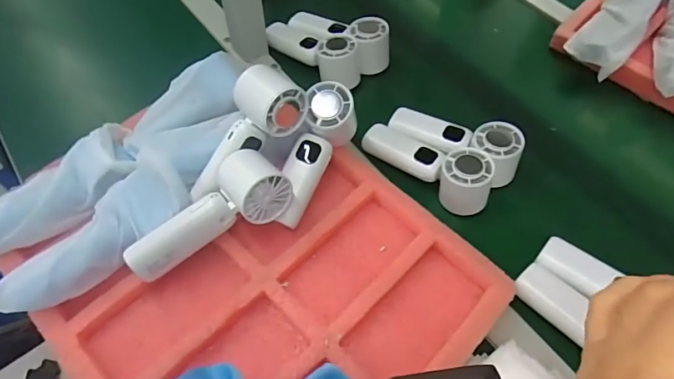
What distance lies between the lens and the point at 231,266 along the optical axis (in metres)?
0.42

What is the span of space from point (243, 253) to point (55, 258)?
15.6 cm

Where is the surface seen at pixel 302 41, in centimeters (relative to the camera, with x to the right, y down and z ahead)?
(-4.6, -20.1, 58.6)

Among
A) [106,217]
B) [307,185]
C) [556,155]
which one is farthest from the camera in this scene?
[556,155]

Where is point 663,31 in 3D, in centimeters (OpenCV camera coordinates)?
(45.7, -22.1, 60.5)

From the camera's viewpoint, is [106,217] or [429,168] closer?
[106,217]

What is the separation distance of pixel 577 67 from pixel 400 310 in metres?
0.45

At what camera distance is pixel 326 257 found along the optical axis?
1.418ft

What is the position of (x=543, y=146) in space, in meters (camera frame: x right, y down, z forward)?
(0.260, -0.054, 0.545)

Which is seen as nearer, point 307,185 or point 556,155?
point 307,185

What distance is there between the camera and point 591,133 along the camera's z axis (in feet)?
1.83

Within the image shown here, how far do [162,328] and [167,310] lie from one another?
0.65 inches

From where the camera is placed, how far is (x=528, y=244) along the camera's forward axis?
0.48 metres

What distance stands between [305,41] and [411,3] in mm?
234

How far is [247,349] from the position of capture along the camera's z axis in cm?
38.5

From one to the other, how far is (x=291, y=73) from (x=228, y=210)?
0.872 ft

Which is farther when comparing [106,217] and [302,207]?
[302,207]

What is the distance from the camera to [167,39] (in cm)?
158.4

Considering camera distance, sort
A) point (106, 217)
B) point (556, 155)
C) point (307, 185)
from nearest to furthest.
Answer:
point (106, 217) < point (307, 185) < point (556, 155)

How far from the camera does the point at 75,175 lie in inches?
16.64

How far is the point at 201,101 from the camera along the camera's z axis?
470 mm

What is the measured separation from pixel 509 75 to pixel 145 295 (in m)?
0.53

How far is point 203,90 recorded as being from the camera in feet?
1.55
